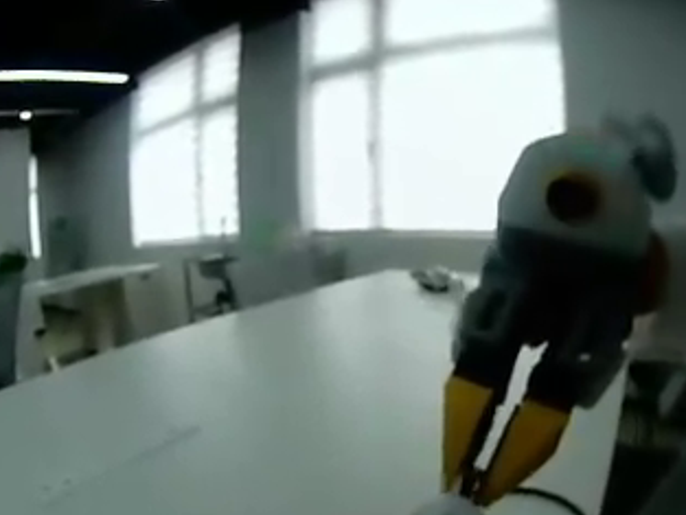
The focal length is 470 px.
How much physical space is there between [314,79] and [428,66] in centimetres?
79.7

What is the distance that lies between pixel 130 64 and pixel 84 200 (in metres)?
1.61

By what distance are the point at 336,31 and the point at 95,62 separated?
95.34 inches

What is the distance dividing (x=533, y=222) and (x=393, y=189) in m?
2.54

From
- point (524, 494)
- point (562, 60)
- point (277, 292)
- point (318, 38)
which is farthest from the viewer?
point (318, 38)

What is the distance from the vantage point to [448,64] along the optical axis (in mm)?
2431

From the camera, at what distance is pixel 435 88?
248.8cm

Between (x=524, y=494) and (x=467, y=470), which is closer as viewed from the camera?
(x=467, y=470)

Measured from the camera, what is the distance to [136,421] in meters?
0.69

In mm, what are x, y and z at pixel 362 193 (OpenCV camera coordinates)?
(112, -388, 2819)

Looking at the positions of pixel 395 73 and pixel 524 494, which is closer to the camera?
pixel 524 494

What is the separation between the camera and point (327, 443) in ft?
1.94

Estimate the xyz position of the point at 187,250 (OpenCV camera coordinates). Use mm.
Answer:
(-1294, -89, 3710)

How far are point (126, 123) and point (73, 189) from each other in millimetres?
1347

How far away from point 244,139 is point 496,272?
3.20 meters

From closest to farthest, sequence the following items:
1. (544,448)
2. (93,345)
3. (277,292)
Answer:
(544,448)
(277,292)
(93,345)

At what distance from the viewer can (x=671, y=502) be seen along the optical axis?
0.23 metres

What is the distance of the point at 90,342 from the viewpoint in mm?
3743

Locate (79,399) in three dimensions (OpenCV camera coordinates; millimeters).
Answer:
(-540, 251, 791)

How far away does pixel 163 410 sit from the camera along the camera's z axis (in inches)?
28.73

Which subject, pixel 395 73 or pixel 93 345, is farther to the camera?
pixel 93 345

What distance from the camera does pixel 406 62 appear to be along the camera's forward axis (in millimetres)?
2565

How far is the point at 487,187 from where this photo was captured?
2.40m
